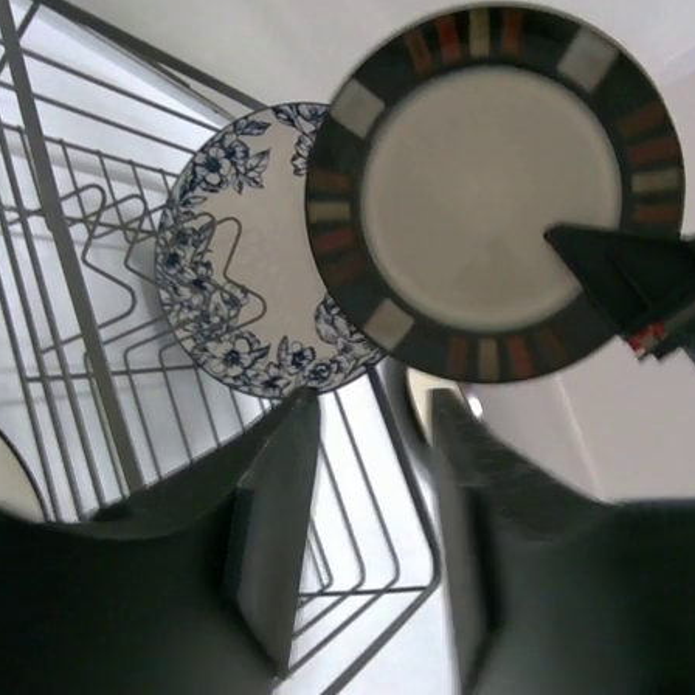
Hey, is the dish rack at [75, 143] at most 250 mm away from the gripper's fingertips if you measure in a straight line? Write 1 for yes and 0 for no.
0
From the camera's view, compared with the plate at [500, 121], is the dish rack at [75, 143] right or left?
Left
